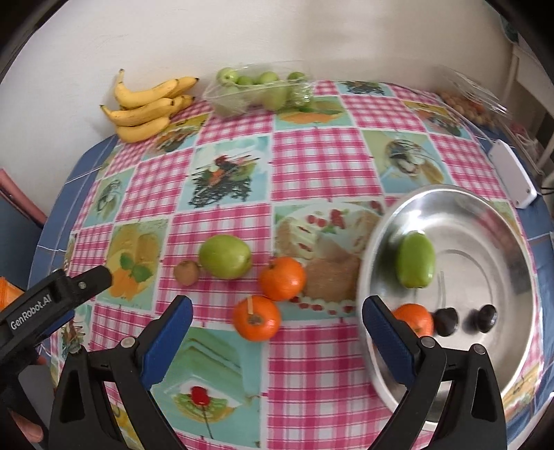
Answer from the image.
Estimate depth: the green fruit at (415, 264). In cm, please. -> 14.1
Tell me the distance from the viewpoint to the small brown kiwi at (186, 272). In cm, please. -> 18.0
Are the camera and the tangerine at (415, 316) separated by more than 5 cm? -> yes
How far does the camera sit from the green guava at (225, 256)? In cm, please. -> 16.8
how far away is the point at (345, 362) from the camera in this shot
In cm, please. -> 14.4
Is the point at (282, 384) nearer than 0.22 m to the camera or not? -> yes
